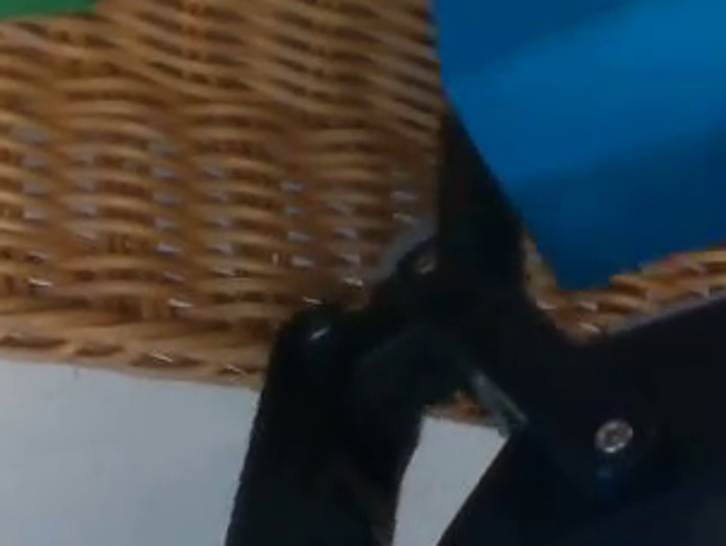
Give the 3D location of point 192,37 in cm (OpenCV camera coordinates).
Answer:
(-3.3, -4.6, 28.8)

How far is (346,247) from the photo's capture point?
286mm

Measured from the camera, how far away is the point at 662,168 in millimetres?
207

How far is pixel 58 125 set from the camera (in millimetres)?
287

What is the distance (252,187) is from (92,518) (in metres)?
0.151

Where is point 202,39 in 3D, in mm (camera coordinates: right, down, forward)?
(-31, -46, 288)

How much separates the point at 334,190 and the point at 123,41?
0.163ft

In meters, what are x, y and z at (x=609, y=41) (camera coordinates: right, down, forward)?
(0.033, -0.031, 0.196)

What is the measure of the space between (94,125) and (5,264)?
1.39 inches

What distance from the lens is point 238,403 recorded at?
0.374m

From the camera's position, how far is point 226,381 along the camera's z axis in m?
0.273

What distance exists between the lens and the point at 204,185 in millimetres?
286

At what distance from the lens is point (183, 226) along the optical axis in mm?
281

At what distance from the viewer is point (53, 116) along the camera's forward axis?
0.288m

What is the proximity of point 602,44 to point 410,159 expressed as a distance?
0.106 metres

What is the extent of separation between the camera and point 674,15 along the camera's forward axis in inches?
7.58

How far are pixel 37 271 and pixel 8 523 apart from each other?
15.6cm

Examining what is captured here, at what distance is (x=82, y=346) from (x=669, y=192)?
0.115 meters
